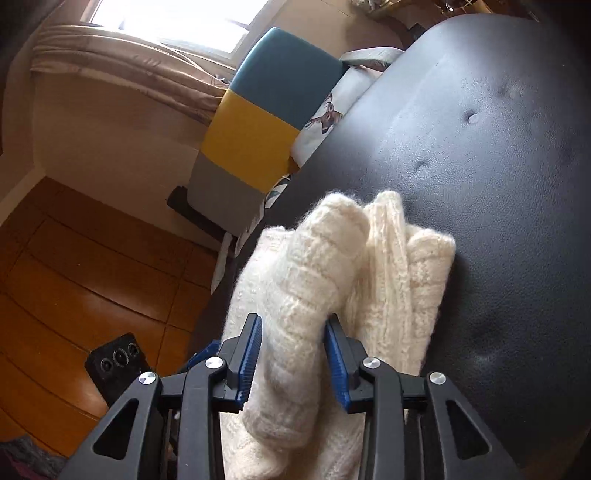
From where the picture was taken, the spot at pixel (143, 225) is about 1.56 m away.
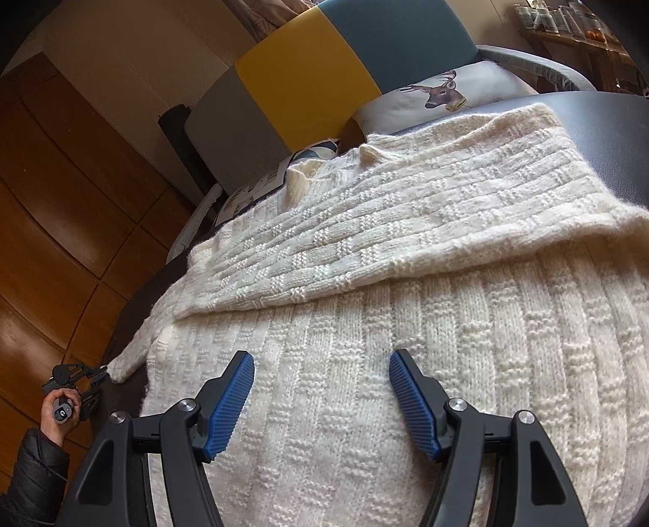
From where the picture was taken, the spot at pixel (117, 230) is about 0.97 m away.
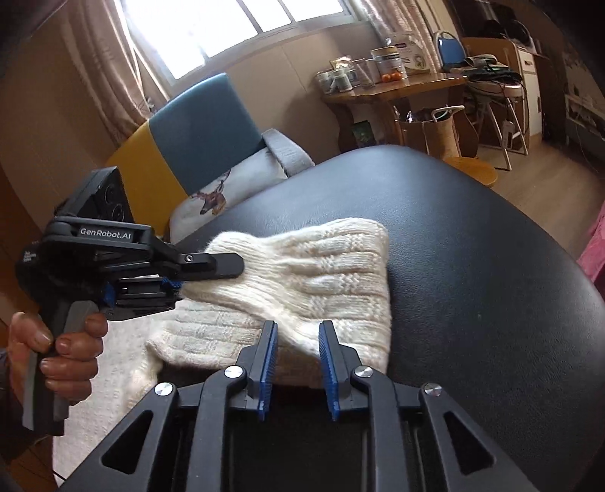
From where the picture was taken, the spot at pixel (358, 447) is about 0.10 m away.
